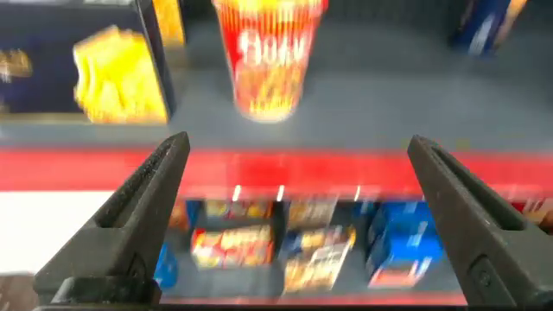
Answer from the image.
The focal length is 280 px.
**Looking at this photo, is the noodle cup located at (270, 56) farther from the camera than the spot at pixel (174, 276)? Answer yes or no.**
no

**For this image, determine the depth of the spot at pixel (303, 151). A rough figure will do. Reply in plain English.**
The image puts the spot at pixel (303, 151) at a depth of 253 mm.

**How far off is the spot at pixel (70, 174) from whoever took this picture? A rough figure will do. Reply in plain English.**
The spot at pixel (70, 174) appears at a camera distance of 247 mm.

